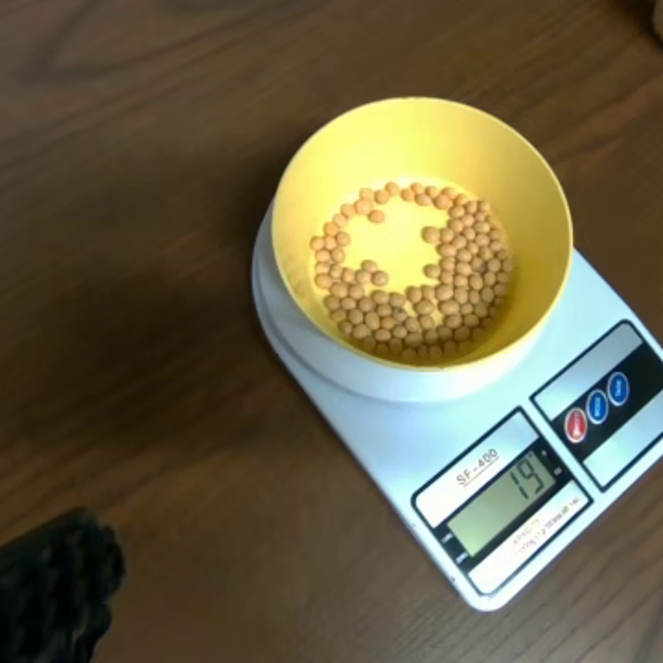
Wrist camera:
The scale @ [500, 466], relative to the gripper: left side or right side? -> Right.
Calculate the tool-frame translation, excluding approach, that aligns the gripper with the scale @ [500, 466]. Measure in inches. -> Right by 1.8in; down by 4.0in.
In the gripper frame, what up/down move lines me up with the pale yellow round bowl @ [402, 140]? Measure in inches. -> Up by 1.2in.
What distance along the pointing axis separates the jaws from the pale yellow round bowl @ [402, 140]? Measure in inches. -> 8.4in.
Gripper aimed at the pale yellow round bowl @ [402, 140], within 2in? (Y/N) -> Y.
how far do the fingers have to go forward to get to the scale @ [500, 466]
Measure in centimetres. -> 14.7cm.
